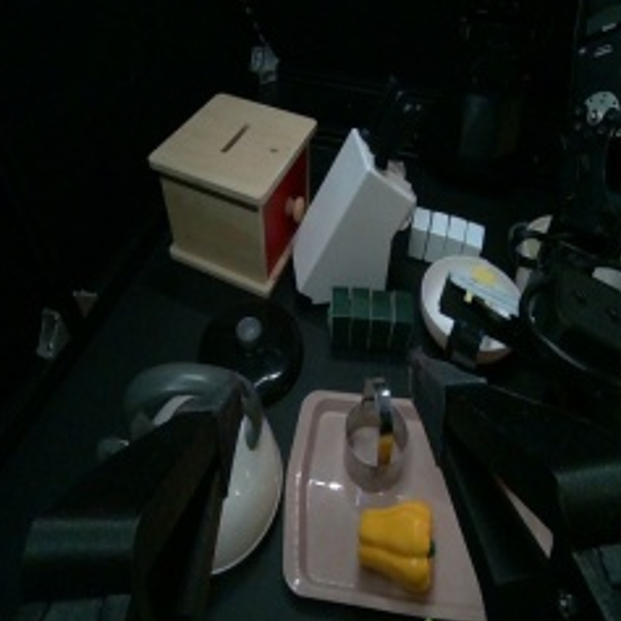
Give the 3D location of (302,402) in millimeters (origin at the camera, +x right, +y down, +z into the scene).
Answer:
(-8, 70, 419)

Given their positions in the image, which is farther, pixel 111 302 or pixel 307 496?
pixel 111 302

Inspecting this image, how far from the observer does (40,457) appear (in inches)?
15.18

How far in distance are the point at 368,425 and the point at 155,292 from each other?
28.6cm

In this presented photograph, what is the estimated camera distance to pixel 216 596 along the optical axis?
320mm

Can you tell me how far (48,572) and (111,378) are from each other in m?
0.400

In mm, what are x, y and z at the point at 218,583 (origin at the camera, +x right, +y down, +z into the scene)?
(-73, 163, 325)

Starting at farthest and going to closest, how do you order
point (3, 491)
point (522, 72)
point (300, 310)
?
point (522, 72) → point (300, 310) → point (3, 491)

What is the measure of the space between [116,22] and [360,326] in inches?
14.83

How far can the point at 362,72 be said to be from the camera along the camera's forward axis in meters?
0.809

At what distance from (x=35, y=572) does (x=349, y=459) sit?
30.4cm

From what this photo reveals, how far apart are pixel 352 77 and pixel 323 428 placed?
60.8cm

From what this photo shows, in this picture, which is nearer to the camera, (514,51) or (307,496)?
(307,496)

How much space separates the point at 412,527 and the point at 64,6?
18.79 inches

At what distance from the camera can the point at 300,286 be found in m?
0.480

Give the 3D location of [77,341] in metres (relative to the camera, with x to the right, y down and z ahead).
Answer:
(-0.253, 0.026, 0.449)

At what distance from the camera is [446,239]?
0.511 meters

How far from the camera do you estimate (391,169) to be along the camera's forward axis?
44.3 cm

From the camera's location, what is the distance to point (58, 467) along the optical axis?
0.380 metres

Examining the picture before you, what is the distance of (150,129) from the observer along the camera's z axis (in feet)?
1.802

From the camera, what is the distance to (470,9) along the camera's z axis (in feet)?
1.989

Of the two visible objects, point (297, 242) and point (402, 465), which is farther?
point (297, 242)

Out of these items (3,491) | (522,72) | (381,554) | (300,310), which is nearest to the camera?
(381,554)
